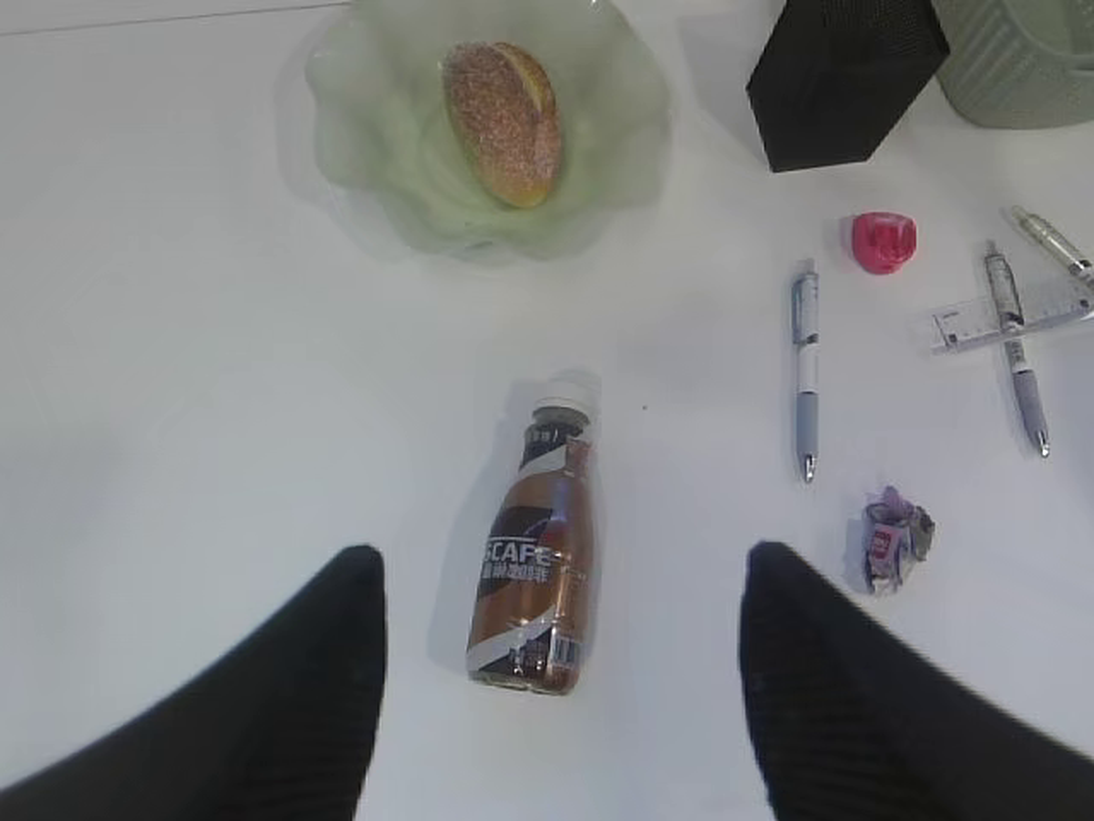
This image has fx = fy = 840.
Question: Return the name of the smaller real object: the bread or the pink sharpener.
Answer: The pink sharpener.

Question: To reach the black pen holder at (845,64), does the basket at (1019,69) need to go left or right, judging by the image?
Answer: Left.

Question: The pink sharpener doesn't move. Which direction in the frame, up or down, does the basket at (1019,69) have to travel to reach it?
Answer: Down.

